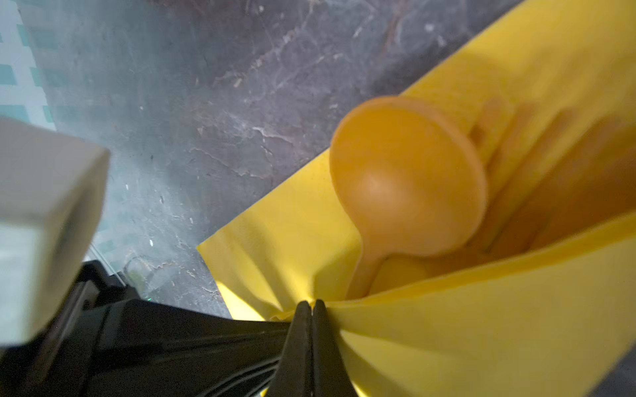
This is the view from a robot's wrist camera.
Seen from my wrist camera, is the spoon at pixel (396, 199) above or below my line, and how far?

up by 57 millimetres

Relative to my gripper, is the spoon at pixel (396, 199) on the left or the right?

right

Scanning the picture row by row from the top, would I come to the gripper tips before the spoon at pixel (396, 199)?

no

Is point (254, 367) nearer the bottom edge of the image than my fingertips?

yes

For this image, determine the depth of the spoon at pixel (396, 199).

approx. 63 millimetres

